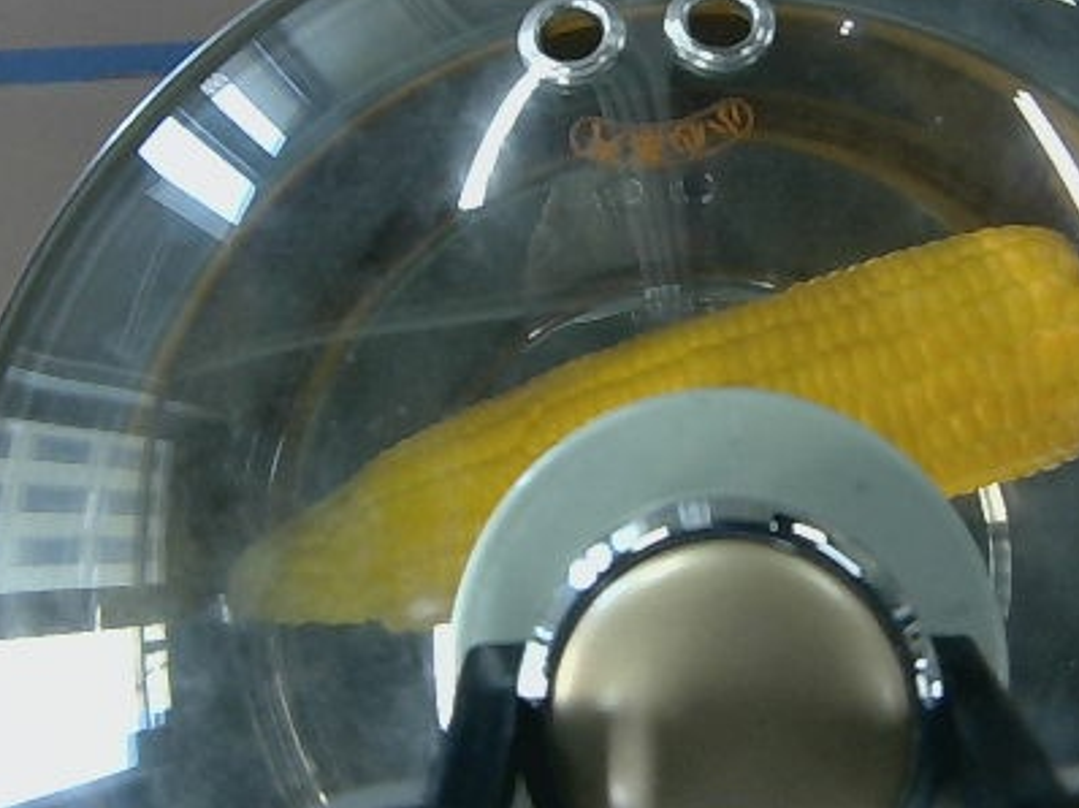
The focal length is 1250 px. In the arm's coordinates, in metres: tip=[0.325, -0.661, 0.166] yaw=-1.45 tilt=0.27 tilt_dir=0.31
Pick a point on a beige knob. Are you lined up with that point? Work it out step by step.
Beige knob: at (725, 692)
Going straight down, the gripper lands at: (719, 709)
Offset right in the picture ≈ 0.001 m
Offset up in the picture ≈ 0.007 m
Picture right, in the arm's axes = (cos(yaw), sin(yaw)) = (cos(-1.45), sin(-1.45)) = (0.121, -0.993)
Picture up, in the arm's axes = (-sin(yaw), cos(yaw)) = (0.993, 0.121)
Move = offset right · picture right + offset up · picture up = 0.001 · (0.121, -0.993) + 0.007 · (0.993, 0.121) = (0.007, 0.000) m
Target = tip + move = (0.325, -0.661) + (0.007, 0.000) = (0.332, -0.661) m
Distance to move = √(0.007² + 0.000²) = 0.007 m
Lined up (within 0.02 m)? 0.007 < 0.02, so yes
